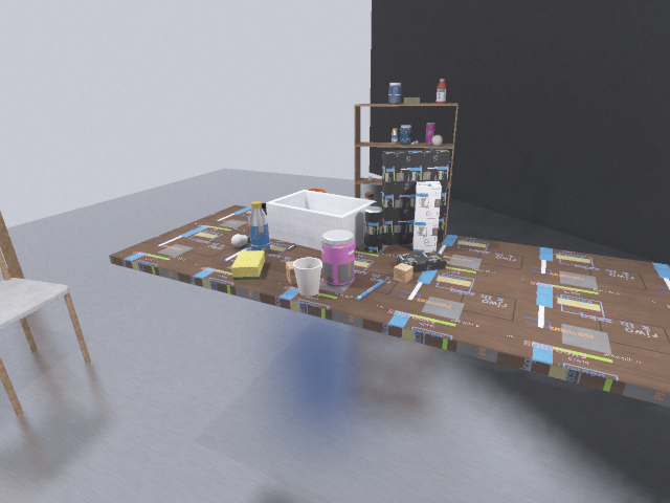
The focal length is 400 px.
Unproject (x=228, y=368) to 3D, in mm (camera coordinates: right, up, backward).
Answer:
(-560, -615, -2107)

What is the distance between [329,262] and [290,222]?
0.33m

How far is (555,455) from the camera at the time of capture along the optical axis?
1582 millimetres

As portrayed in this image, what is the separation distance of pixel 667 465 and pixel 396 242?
1397 mm

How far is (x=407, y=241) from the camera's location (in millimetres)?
1265

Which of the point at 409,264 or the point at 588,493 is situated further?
the point at 588,493

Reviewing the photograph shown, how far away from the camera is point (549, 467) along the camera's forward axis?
1531 millimetres

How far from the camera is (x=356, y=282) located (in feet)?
3.39

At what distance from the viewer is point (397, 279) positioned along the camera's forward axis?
103.4 centimetres

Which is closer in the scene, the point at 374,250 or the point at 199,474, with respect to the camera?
the point at 374,250

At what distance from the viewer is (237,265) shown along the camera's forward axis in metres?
1.05

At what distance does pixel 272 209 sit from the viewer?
50.96 inches

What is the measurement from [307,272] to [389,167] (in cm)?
43.9

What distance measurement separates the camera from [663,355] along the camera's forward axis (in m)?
0.74

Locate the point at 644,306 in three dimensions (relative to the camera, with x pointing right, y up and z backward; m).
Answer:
(0.694, -0.123, -0.897)

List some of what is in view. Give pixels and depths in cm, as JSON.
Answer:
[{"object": "box", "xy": [423, 261], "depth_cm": 107.2}, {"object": "can", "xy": [373, 230], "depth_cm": 117.1}]

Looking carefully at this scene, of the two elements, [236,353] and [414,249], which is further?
[236,353]

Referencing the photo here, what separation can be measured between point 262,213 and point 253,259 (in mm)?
161
